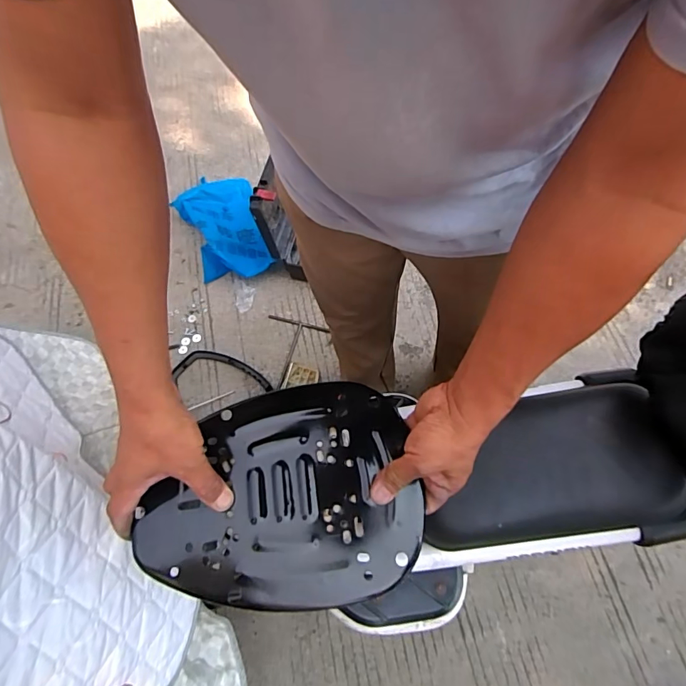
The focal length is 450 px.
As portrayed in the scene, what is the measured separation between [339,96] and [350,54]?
0.095ft

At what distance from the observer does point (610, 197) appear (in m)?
0.263

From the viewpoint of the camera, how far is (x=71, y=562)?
540 mm

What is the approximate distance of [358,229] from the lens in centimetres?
52.6

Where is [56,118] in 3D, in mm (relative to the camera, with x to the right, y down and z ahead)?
(-178, -140, 280)

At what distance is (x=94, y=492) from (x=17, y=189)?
4.488 feet

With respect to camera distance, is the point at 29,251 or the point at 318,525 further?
the point at 29,251

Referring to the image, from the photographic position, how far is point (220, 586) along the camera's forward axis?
431 mm

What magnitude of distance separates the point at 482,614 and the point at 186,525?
0.822 meters

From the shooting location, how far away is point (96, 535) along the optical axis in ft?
1.878

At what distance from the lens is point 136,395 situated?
39.0cm

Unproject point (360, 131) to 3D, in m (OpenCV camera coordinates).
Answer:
(0.012, -0.139, 0.296)

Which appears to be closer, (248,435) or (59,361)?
(248,435)

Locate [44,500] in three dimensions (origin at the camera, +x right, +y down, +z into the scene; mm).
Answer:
(-353, 186, 533)

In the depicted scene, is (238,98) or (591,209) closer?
(591,209)

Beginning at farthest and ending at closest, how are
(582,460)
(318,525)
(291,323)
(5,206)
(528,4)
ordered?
(5,206), (291,323), (582,460), (318,525), (528,4)

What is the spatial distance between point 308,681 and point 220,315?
909 mm

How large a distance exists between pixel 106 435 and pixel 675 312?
88.7cm

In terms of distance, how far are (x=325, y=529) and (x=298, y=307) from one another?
0.926 meters

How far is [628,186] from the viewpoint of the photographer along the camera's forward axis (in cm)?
25.2

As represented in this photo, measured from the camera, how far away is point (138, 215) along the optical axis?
339mm

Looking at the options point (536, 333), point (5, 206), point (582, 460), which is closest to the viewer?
point (536, 333)

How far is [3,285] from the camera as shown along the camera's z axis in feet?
4.318
